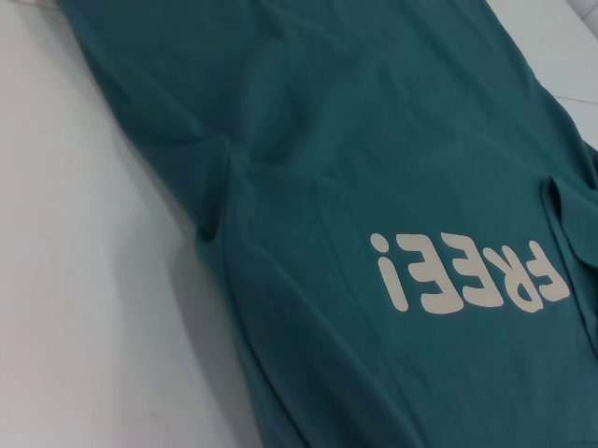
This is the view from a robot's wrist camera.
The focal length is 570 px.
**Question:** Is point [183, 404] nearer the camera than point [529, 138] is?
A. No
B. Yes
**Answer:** B

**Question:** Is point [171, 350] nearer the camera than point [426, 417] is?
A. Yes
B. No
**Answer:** A

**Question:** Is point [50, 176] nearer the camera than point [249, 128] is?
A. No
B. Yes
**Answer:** B

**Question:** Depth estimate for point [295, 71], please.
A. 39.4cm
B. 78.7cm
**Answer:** A

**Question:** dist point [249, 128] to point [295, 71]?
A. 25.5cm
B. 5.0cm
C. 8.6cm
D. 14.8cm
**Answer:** C

